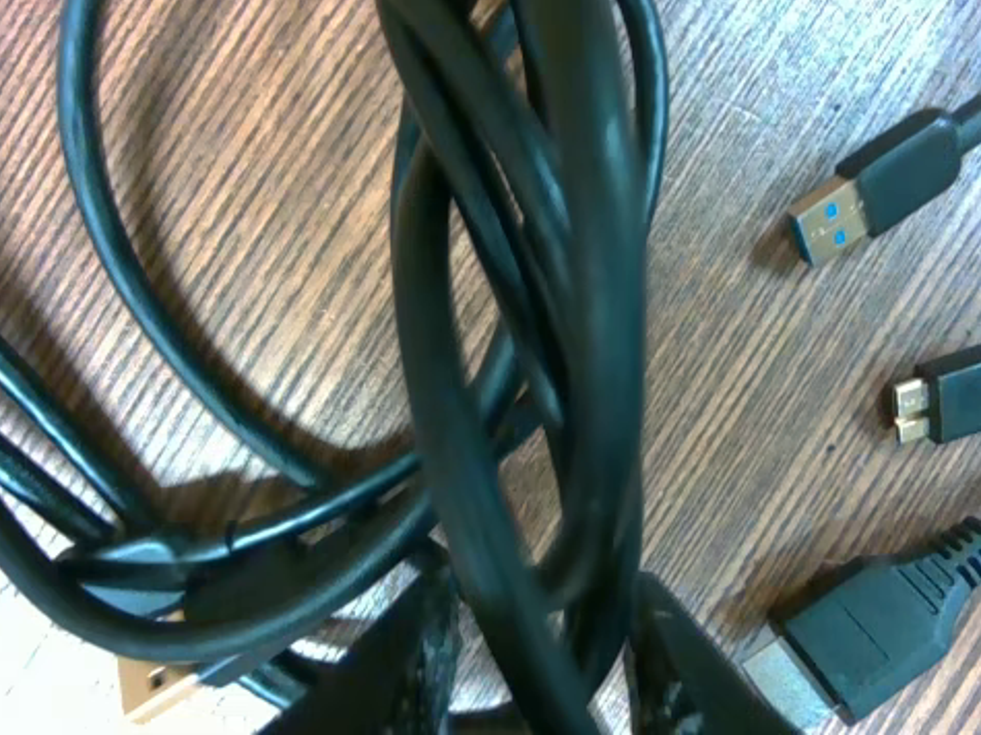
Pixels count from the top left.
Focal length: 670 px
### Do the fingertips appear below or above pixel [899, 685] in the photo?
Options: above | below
above

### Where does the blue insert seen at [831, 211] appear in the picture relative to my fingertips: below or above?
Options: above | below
above

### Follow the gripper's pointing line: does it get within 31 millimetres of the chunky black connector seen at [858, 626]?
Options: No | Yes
No

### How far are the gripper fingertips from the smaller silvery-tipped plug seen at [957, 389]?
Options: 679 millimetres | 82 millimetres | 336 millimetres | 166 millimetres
82 millimetres

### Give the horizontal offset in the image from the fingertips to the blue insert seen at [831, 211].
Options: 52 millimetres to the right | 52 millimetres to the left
52 millimetres to the right

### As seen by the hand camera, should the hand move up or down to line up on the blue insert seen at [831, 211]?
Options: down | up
up

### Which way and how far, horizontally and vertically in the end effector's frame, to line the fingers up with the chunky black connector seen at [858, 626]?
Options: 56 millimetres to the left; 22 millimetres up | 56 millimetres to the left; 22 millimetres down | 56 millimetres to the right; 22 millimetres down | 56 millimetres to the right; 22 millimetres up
56 millimetres to the right; 22 millimetres down

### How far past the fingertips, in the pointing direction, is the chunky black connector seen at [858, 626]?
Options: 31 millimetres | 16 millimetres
16 millimetres

